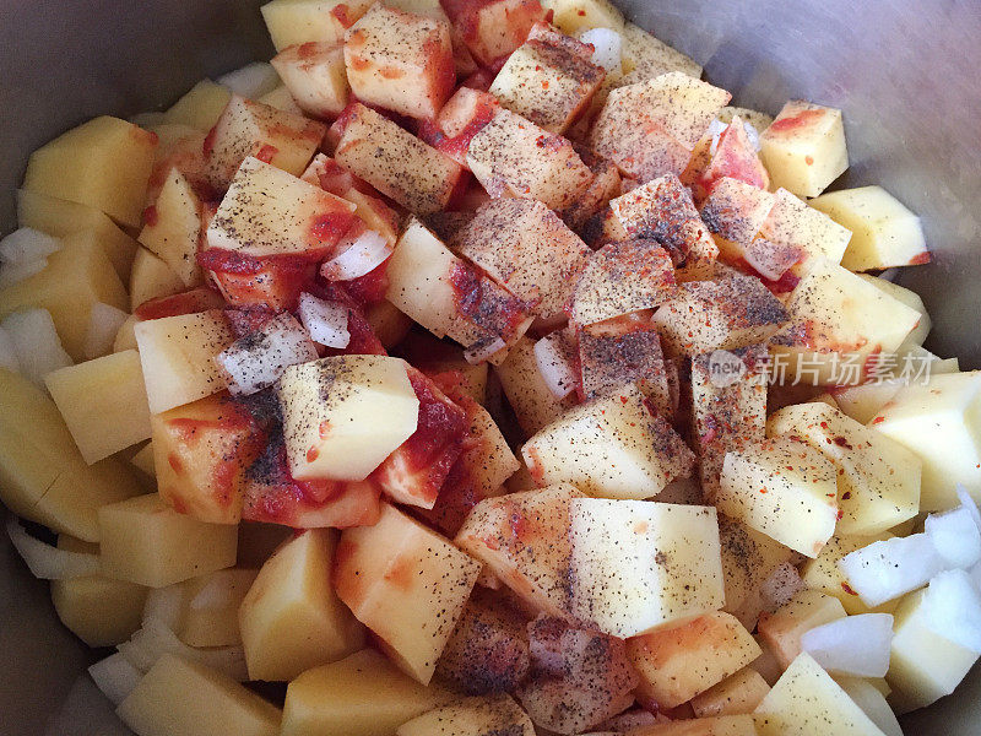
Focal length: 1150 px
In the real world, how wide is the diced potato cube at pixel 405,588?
Approximately 2.1 cm.

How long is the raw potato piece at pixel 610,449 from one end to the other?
Approximately 2.9 cm.

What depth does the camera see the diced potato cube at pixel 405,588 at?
Approximately 18.9 cm.

